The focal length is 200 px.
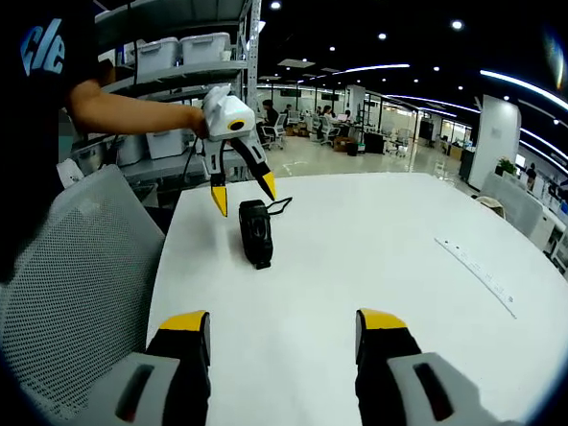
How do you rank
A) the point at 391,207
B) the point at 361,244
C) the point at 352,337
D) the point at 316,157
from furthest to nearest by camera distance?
1. the point at 316,157
2. the point at 391,207
3. the point at 361,244
4. the point at 352,337

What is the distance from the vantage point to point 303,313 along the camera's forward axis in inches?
9.43

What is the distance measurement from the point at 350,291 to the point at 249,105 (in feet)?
3.213

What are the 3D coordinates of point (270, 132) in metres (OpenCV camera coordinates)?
(-0.301, -1.733, 4.144)

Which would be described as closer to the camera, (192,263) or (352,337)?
(352,337)

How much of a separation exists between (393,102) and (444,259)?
6.586 metres

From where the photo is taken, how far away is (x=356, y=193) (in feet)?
1.940

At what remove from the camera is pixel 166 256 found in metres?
0.319

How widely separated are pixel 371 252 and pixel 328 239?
0.088 metres

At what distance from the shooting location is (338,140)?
4.568 meters

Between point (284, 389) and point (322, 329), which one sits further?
point (322, 329)

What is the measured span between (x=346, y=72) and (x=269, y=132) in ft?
11.089

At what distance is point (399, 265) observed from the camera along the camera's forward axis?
0.314 metres

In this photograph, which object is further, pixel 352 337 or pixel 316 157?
pixel 316 157

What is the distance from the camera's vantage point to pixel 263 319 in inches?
8.98

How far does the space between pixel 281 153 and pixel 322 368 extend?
14.411 ft

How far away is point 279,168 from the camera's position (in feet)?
11.044

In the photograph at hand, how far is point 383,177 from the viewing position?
2.489 ft

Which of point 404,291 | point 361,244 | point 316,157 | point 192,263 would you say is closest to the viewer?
point 404,291

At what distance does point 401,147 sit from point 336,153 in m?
2.215

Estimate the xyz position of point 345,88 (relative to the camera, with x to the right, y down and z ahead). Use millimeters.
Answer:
(1966, -3984, 5398)

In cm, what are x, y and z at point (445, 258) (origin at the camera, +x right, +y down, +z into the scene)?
(34.1, 9.4, 32.0)

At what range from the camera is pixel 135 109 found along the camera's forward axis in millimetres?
253
